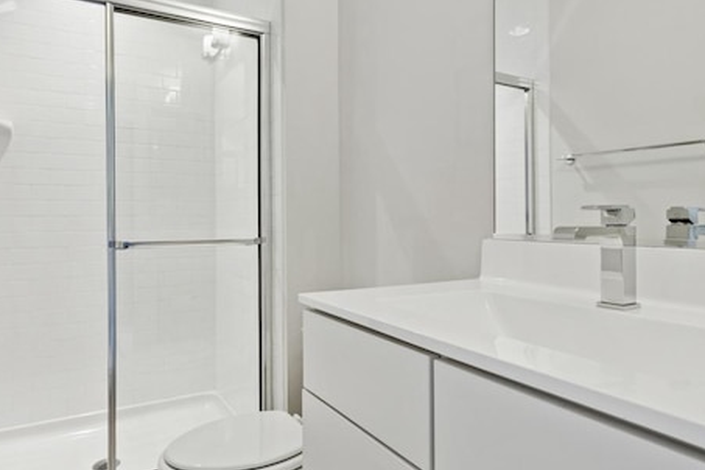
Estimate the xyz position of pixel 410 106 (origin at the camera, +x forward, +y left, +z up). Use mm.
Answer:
(1437, -172, 391)

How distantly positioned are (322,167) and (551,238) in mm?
938

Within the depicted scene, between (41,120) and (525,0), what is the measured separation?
6.95 feet

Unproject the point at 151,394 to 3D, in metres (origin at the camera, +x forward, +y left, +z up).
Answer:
(1.93, 0.81, -0.64)

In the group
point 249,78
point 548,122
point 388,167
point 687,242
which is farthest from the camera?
point 249,78

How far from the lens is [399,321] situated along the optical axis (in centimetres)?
72

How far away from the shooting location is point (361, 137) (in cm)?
168

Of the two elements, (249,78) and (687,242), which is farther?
(249,78)

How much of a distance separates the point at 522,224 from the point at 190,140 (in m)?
1.35

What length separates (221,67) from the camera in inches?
73.8

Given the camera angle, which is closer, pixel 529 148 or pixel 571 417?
pixel 571 417

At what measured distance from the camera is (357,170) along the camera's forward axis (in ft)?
5.64

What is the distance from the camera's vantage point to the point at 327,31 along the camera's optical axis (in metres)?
1.78

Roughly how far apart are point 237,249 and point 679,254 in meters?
1.49

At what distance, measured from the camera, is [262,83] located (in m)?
1.86

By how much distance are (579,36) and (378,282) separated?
3.06 ft

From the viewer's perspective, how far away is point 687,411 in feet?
1.32

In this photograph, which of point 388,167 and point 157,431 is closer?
point 388,167

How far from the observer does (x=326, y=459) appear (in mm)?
898

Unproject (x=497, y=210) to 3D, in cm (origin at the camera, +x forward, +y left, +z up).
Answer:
(122, -36, 6)

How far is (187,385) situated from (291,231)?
0.86m

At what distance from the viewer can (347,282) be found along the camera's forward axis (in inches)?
72.0

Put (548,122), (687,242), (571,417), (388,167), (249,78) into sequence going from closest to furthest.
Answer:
(571,417)
(687,242)
(548,122)
(388,167)
(249,78)
